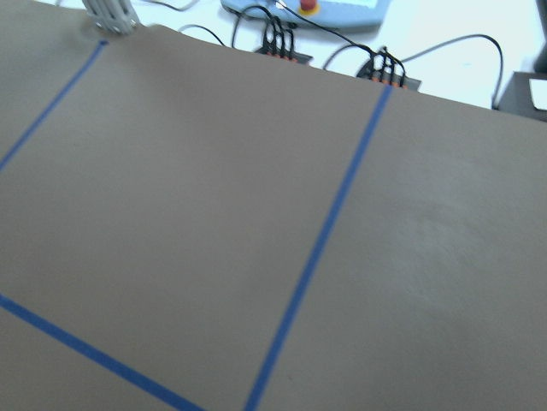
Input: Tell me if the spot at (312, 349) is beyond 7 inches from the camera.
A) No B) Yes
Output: B
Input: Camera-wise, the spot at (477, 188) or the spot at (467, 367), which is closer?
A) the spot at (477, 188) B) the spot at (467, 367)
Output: B
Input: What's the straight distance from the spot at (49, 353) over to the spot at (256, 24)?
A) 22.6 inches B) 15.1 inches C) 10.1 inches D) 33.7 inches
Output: A
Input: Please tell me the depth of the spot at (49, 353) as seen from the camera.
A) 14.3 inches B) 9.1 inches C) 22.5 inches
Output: A
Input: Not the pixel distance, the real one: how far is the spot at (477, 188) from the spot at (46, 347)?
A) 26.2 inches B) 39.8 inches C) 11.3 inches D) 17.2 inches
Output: D
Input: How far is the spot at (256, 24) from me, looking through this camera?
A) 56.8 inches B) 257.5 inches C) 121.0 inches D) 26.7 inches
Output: D
